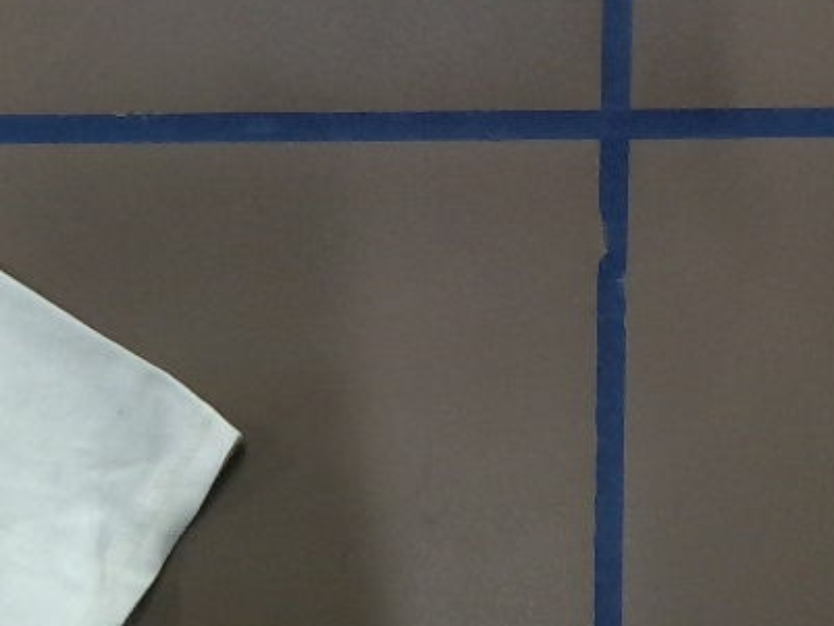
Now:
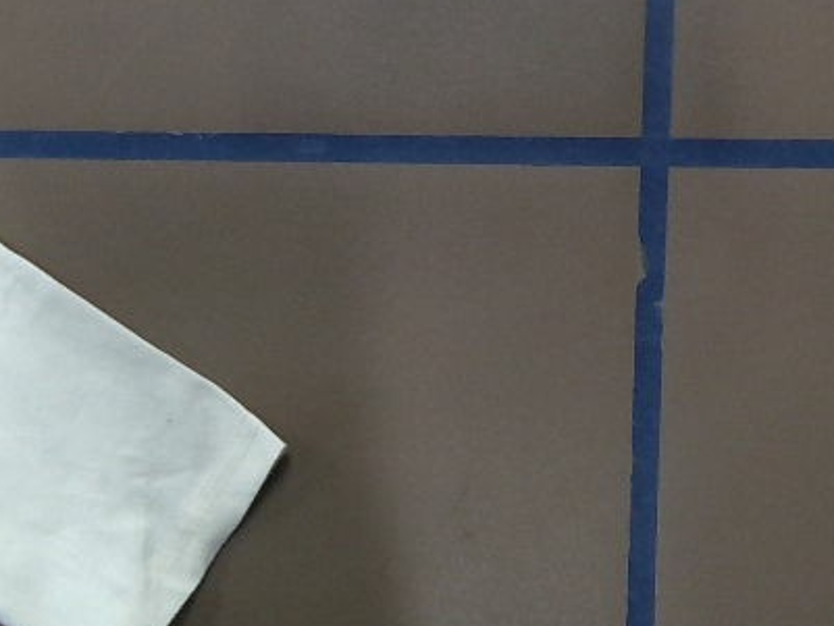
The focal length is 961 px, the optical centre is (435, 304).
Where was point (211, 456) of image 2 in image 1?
[165, 447]
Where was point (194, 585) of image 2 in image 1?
[151, 579]
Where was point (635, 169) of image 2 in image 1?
[594, 142]
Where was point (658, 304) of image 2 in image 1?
[620, 281]
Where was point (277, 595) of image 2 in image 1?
[238, 587]
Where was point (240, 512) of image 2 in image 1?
[196, 503]
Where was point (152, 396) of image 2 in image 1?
[103, 386]
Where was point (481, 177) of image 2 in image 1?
[436, 154]
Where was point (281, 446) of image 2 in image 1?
[236, 434]
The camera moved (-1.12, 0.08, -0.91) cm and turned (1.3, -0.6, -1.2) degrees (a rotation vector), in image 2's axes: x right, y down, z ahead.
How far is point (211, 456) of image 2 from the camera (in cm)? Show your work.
Match in image 1: (165, 447)
Lens distortion: small
With the camera's turn undone = (165, 447) rotated by (-1.3, 0.6, 1.2) degrees = (172, 463)
Shift in x = 172 − 211 = -39 px
Pixels from centre = 172 − 435 = -263 px
Depth = (focal length × move right − pixels from centre × move ahead) ÷ shift = (961 × (-1.12) − (-263) × (-0.91)) ÷ (-39) = (-1076.32 − 239.33) ÷ (-39) = -1315.65 ÷ (-39) = 33.7 cm
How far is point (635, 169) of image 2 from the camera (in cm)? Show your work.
Match in image 1: (594, 142)
Lens distortion: small
With the camera's turn undone = (594, 142) rotated by (-1.3, 0.6, 1.2) degrees = (607, 168)
Shift in x = 607 − 635 = -28 px
Pixels from centre = 607 − 435 = 172 px
Depth = (focal length × move right − pixels from centre × move ahead) ÷ shift = (961 × (-1.12) − 172 × (-0.91)) ÷ (-28) = (-1076.32 − (-156.52)) ÷ (-28) = -919.8 ÷ (-28) = 32.9 cm
